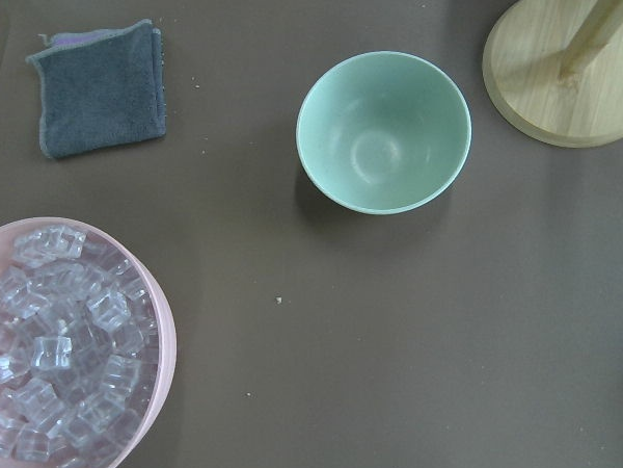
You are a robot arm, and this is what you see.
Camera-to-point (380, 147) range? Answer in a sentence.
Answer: In this image, the depth of point (380, 147) is roughly 16.4 in.
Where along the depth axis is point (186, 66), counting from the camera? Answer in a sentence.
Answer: The estimated depth of point (186, 66) from the camera is 18.6 in.
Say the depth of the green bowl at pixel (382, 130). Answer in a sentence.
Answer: The depth of the green bowl at pixel (382, 130) is 16.4 in.
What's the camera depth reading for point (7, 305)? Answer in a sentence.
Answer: The depth at point (7, 305) is 15.2 in.
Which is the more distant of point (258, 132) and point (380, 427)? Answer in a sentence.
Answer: Of point (258, 132) and point (380, 427), the camera is farther from point (258, 132).
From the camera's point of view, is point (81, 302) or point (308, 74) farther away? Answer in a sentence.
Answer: Depth comparison of point (308, 74) and point (81, 302): the farther is point (308, 74).
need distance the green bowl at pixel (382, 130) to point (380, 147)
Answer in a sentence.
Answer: The estimated distance from point (380, 147) to the green bowl at pixel (382, 130) is 0.6 in.
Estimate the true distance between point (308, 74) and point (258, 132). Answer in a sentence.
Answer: As the crow flies, point (308, 74) to point (258, 132) is 2.9 in.
